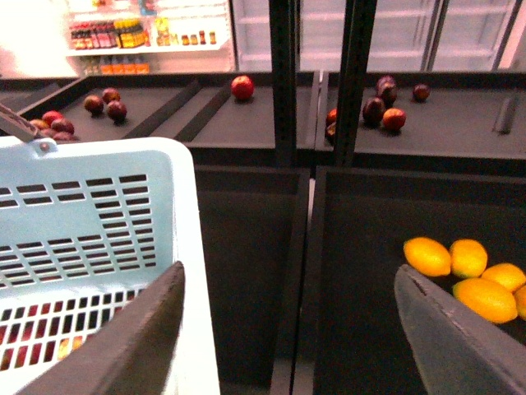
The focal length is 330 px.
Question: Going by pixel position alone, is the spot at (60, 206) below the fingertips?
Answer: No.

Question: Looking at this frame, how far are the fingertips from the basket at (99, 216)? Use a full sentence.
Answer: The separation between the fingertips and the basket at (99, 216) measures 30.6 centimetres.

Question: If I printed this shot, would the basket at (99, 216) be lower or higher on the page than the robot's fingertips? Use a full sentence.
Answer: In the shot, the basket at (99, 216) appears higher than the robot's fingertips.

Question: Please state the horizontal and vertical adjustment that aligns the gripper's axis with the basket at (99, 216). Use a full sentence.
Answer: To line the gripper up with the basket at (99, 216) in its own frame, it should move 18.3 centimetres to the left and 11.7 centimetres down.

